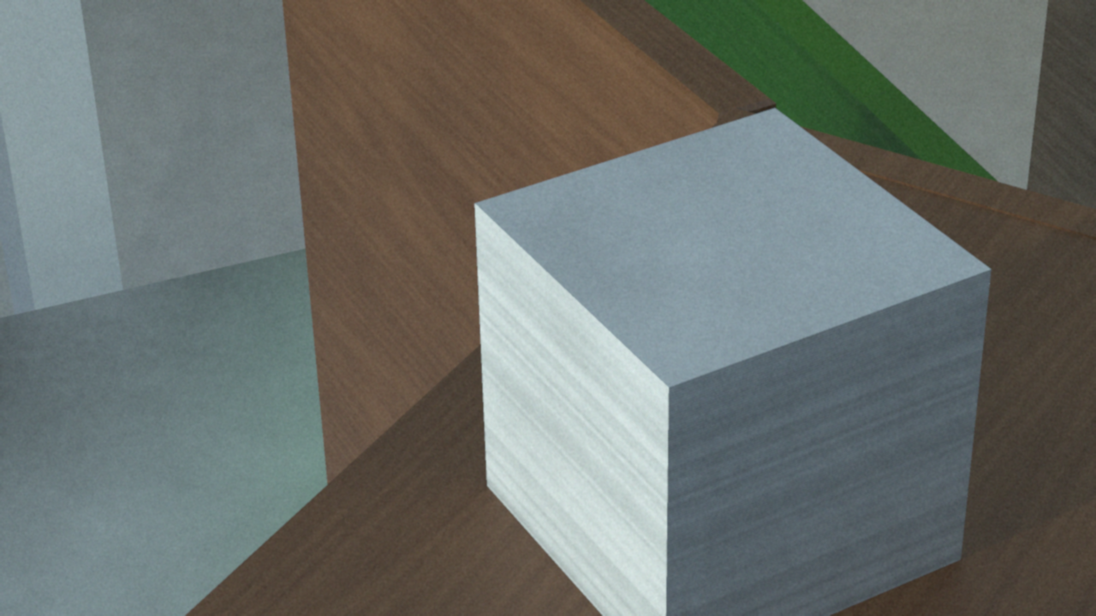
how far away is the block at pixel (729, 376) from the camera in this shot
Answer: Approximately 31.1 cm.
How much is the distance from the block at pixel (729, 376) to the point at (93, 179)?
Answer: Just about 179.7 cm.
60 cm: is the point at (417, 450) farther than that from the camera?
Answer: no
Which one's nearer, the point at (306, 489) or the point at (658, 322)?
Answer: I'd say the point at (658, 322).
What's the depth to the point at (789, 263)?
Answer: 33.0 cm.
